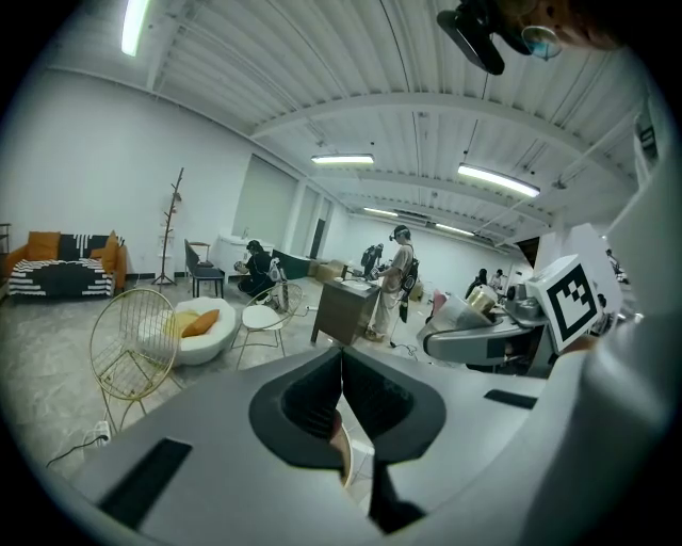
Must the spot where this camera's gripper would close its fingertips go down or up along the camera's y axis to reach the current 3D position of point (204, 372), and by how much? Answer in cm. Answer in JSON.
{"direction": "down", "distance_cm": 71.8}

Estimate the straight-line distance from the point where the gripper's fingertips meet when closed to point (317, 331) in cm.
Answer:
175.5

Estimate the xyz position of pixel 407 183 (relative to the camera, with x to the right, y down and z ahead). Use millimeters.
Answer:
(1349, -1754, 2819)

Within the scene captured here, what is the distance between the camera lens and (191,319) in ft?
3.78

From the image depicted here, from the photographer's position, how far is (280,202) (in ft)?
12.01

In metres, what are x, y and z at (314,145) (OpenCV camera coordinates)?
(-0.459, -2.403, 2.575)

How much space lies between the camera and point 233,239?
8.377ft

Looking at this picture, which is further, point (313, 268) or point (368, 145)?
point (313, 268)

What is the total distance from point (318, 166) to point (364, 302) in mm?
3643

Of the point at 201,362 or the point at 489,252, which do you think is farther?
the point at 489,252

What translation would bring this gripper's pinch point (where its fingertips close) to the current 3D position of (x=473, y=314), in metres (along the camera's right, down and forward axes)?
(0.127, -0.012, 0.023)

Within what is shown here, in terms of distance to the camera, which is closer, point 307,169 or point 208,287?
point 208,287

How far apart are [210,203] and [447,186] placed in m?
4.23

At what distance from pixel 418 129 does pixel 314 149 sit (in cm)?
200.6

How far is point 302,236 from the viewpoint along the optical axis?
4716 mm

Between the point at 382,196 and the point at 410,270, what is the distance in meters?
3.55

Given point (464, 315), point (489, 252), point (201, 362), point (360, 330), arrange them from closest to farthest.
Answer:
point (464, 315) → point (201, 362) → point (360, 330) → point (489, 252)

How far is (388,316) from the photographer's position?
80.06 inches

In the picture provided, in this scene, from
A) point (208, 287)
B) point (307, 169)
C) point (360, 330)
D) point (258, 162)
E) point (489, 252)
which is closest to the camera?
point (360, 330)

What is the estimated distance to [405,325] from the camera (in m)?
2.95

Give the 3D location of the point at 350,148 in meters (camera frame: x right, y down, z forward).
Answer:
(0.194, -2.226, 2.482)

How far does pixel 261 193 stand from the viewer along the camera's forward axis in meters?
3.12

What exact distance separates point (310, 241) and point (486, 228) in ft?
17.04

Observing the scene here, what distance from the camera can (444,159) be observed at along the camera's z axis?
75.81 inches

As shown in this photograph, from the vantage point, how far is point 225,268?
249.8cm

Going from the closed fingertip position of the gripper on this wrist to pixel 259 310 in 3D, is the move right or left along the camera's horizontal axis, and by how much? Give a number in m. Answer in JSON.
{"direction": "left", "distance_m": 0.682}

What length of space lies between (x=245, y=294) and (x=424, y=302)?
5.37 metres
